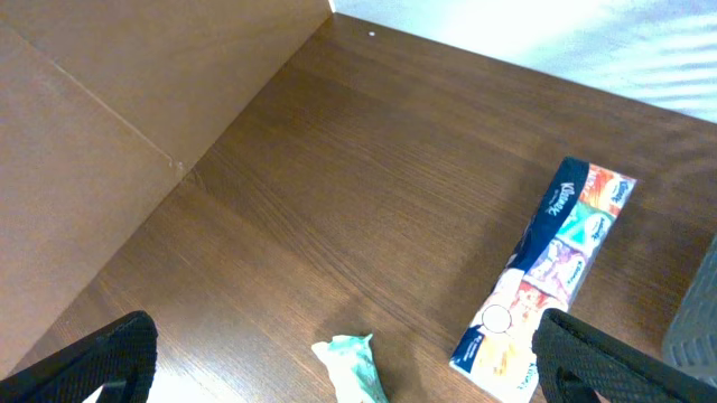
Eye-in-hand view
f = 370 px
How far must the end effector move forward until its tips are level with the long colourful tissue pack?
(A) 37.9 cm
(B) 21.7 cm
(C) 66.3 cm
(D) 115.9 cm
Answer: (B)
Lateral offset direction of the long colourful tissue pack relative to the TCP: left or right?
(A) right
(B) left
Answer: (A)
